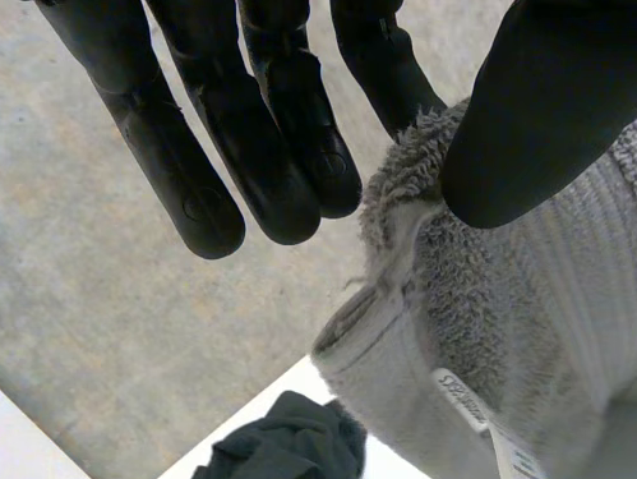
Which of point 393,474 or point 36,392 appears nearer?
point 393,474

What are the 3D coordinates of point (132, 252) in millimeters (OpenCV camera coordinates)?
(-251, 18, 692)

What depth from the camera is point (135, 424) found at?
0.708m

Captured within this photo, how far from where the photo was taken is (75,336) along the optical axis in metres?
0.681

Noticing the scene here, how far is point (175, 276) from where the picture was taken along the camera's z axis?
708 mm

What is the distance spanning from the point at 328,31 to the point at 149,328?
49.7 cm

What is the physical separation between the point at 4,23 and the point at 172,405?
21.18 inches

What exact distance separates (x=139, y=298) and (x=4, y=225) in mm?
186

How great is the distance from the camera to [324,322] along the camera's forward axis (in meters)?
0.767

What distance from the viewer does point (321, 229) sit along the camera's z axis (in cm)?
75.8

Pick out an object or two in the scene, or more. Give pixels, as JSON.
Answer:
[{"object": "white care label", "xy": [518, 474]}]

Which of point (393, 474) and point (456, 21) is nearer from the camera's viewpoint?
point (393, 474)

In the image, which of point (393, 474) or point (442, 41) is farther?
point (442, 41)

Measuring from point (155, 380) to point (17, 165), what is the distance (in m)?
0.332

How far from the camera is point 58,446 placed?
0.684 m

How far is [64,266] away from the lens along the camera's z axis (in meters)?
0.672

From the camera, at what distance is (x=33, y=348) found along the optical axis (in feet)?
2.195

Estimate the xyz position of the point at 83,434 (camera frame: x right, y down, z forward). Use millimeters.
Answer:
(-319, 267, 692)
